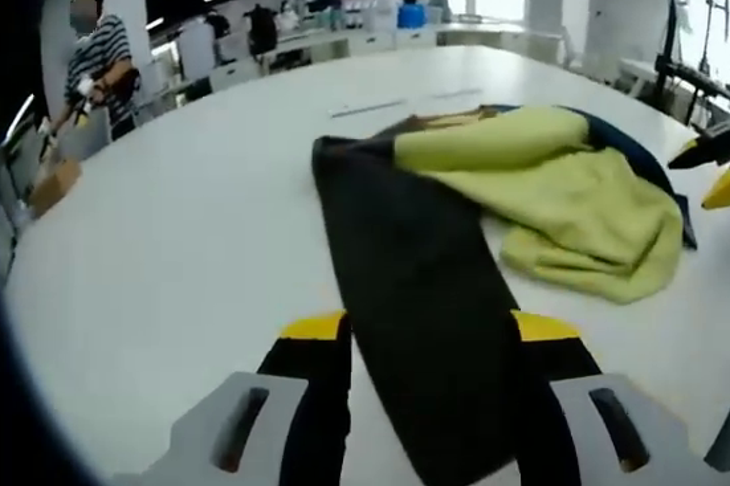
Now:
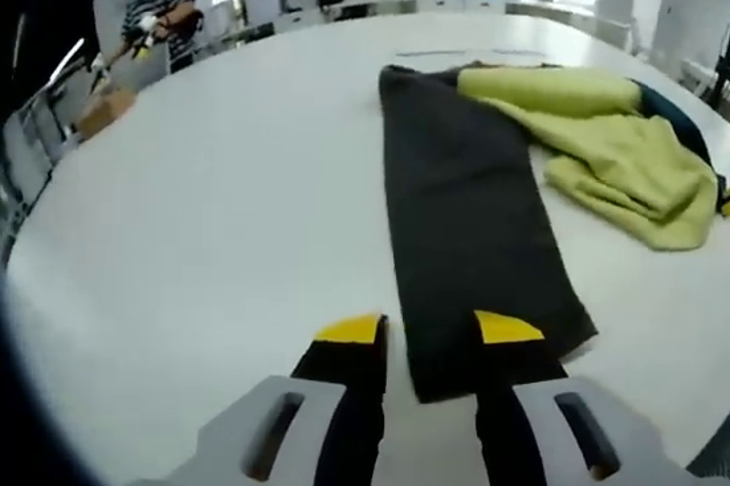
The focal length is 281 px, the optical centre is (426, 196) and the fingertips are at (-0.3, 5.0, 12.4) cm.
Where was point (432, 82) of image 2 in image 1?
[367, 158]
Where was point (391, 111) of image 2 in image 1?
[329, 200]
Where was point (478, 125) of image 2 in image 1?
[423, 206]
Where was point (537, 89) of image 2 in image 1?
[479, 147]
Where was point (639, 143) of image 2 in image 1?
[593, 187]
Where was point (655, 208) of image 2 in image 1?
[620, 263]
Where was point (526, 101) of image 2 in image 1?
[469, 164]
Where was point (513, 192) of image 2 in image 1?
[470, 285]
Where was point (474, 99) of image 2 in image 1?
[414, 174]
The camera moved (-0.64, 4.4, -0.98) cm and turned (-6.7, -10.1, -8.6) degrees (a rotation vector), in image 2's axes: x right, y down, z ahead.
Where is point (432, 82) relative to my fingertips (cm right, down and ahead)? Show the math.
Same point in image 1: (367, 158)
Lens distortion: too large to triangulate
Estimated depth ≈ 27.5 cm
Right of the camera ≈ 0.7 cm
Down from the camera ≈ -11.8 cm
From the fingertips = (right, down, depth) − fingertips = (0.7, -11.8, 27.5) − (-0.3, 5.0, 12.4) = (1.0, -16.8, 15.1) cm
Between the fingers? no
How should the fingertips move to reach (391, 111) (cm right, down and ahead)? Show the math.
Same point in image 1: (329, 200)
Lens distortion: too large to triangulate
Estimated depth ≈ 26.3 cm
Right of the camera ≈ -3.4 cm
Down from the camera ≈ -8.2 cm
From the fingertips = (right, down, depth) − fingertips = (-3.4, -8.2, 26.3) − (-0.3, 5.0, 12.4) = (-3.1, -13.2, 13.9) cm
Between the fingers? no
